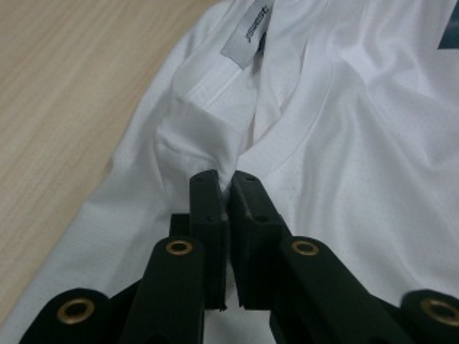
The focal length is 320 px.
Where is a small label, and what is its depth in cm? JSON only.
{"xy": [242, 47], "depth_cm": 16.5}
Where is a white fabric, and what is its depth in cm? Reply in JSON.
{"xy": [357, 114], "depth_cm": 16.6}
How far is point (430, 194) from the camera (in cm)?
14.5
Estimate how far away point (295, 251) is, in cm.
7.1
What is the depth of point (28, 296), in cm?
11.3
